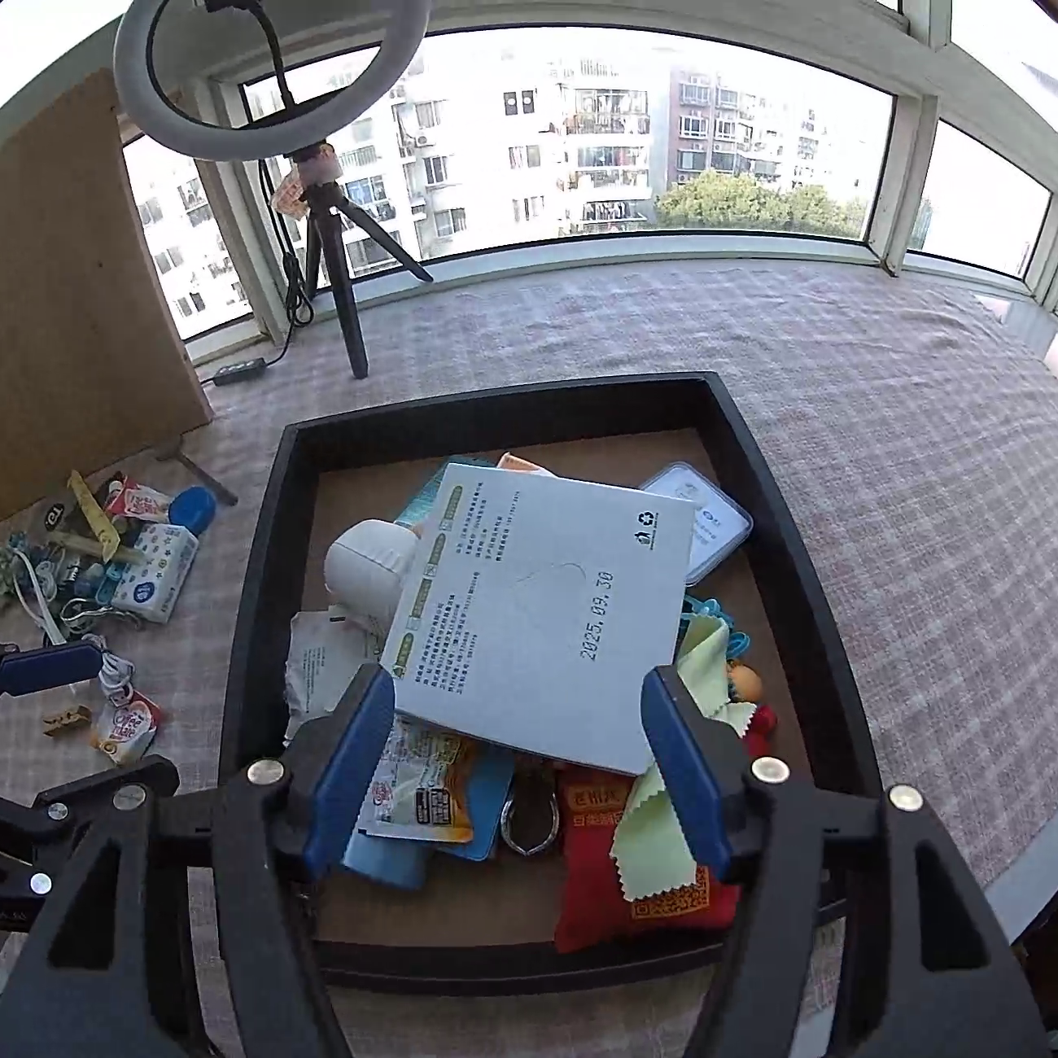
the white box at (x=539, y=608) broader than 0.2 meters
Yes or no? No.
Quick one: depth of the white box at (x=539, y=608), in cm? 19.7 centimeters.
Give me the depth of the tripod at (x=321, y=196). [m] 0.318 meters.
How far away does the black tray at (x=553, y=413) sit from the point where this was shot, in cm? 33.2 centimeters.
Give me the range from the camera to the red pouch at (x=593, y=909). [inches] 6.3 inches.
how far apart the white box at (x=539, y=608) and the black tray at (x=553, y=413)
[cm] 17.8 centimeters.
